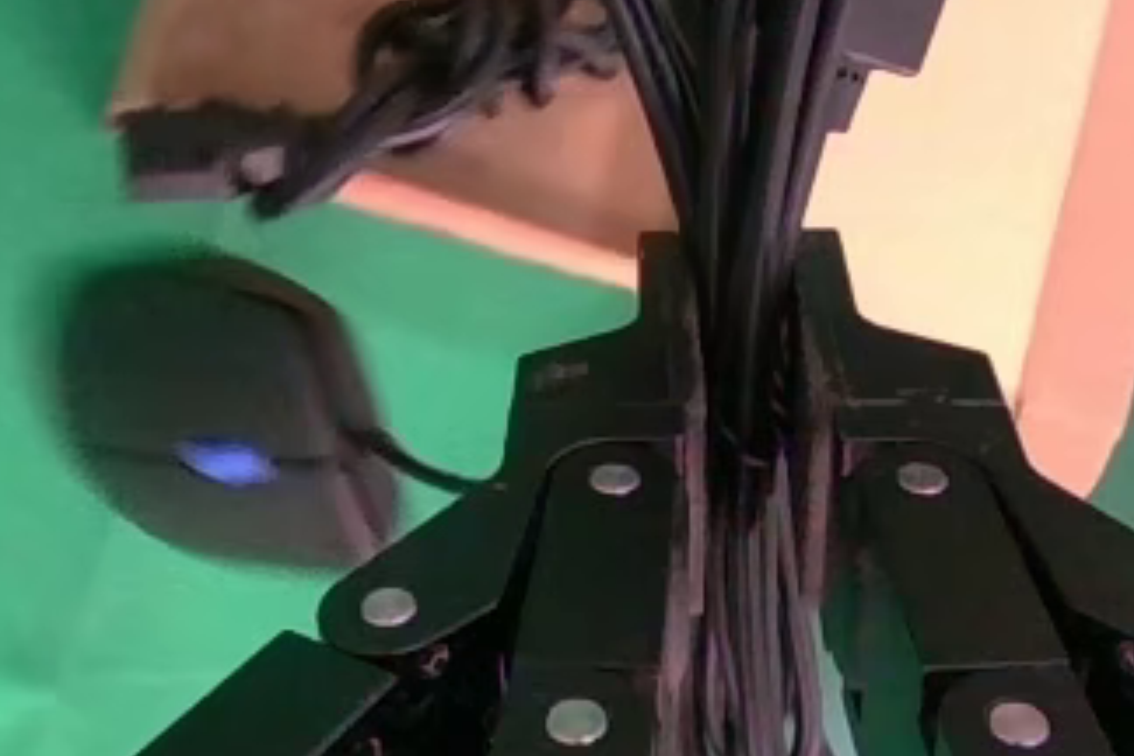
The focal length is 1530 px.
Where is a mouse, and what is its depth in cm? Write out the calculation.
Location: (215, 400)
Edge pixels: (227, 257), (227, 558)
Size in pixels = 558 - 257 = 301 px
Physical size ≈ 7.5 cm
Distance = focal length · physical size / size in pixels = 1530 · 7.5 / 301 = 38.1 cm
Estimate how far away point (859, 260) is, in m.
0.511
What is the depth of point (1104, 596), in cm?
10.2
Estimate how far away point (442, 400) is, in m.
0.433
